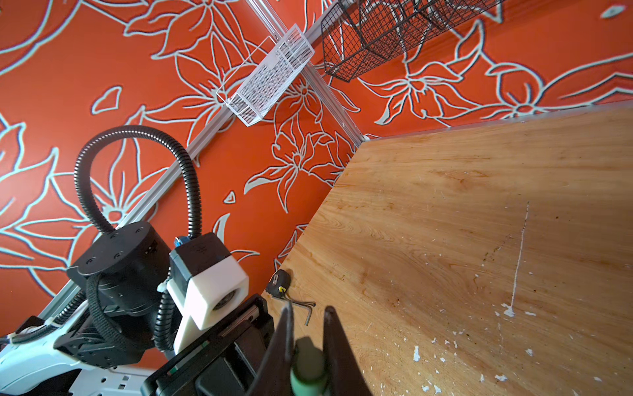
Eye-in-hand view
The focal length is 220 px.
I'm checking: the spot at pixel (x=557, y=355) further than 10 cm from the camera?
yes
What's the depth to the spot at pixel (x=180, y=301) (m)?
Relative to the camera, the spot at pixel (x=180, y=301) sits at a depth of 0.147 m.
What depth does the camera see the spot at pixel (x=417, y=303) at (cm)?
The distance from the camera to the spot at pixel (x=417, y=303) is 38.7 cm.
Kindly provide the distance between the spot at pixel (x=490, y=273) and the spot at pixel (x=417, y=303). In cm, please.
The actual distance between the spot at pixel (x=490, y=273) and the spot at pixel (x=417, y=303) is close to 12.0 cm.
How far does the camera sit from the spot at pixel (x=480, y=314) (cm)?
The spot at pixel (x=480, y=314) sits 32.0 cm from the camera.
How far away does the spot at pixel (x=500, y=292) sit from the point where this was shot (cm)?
The depth of the spot at pixel (x=500, y=292) is 31.9 cm.
